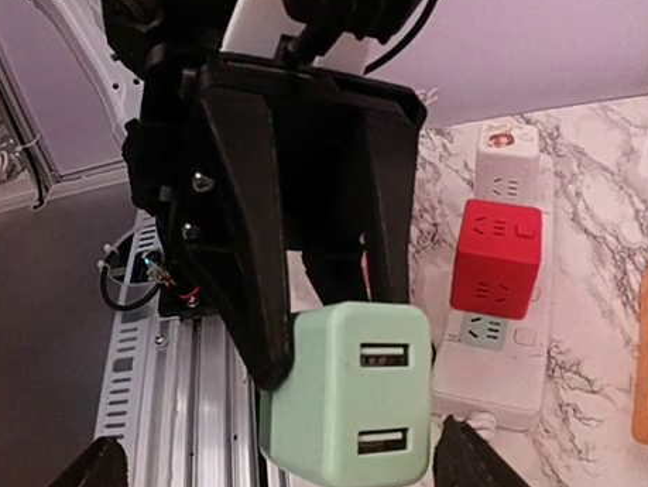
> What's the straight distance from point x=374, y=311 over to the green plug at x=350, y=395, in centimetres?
approx 1.8 centimetres
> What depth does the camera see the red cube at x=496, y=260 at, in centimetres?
Close to 31.1 centimetres.
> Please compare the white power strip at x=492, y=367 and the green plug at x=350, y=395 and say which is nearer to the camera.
That's the green plug.
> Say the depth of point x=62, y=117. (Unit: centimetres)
Roughly 58.5 centimetres.
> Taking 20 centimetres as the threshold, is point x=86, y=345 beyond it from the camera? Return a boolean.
True
